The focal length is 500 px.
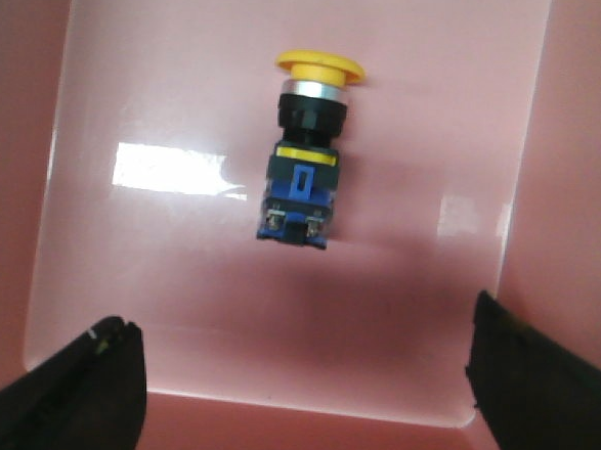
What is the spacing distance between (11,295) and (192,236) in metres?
0.080

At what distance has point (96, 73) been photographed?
22.9 cm

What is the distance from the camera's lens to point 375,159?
0.798 feet

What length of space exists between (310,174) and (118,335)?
115 millimetres

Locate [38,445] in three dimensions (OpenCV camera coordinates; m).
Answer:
(-0.039, 0.033, 0.076)

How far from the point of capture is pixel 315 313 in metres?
0.247

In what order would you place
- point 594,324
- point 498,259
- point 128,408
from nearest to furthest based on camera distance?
point 128,408 < point 594,324 < point 498,259

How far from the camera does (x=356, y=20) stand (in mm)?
237

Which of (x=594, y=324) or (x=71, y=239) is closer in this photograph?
(x=594, y=324)

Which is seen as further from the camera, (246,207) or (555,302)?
(246,207)

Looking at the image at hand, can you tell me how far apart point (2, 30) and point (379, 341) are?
207 mm

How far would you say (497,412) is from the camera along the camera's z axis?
10.5 cm

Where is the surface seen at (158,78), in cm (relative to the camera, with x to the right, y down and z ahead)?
(-6.6, -6.8, 23.1)

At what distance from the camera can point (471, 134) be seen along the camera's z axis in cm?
24.6

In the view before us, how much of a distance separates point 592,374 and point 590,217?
130mm

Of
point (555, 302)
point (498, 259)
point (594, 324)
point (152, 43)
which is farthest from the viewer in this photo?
point (498, 259)

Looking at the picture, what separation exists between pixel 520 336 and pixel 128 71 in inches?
7.95

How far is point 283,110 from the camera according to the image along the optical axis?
8.15 inches

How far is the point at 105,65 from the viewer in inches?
9.02

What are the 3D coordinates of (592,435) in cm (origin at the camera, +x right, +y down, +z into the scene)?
(4.1, 3.0, 7.3)

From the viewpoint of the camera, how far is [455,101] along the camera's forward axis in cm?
24.4

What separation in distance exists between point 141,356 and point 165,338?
0.420 ft

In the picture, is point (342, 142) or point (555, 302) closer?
point (555, 302)
